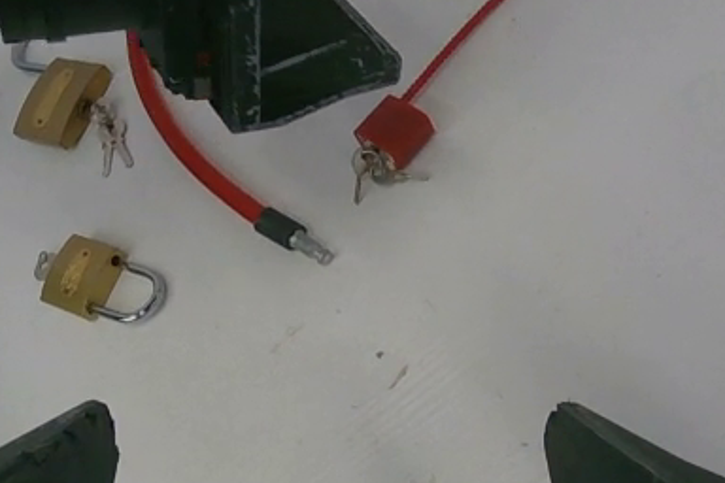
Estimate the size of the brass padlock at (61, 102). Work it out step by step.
Physical span ≈ 6.5 cm
Opposite edges: (41, 142), (83, 62)
Span in the image = √((83 − 41)² + (142 − 62)²) = 90 px
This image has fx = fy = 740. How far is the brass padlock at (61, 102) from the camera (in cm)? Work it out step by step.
Depth = focal length × physical span ÷ span in the image = 740 × 6.5 ÷ 90 = 53.4 cm
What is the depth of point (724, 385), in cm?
31.7
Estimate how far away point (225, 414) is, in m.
0.400
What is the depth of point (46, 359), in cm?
46.0
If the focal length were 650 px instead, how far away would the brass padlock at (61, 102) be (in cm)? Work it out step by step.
Depth = focal length × physical span ÷ span in the image = 650 × 6.5 ÷ 90 = 46.9 cm
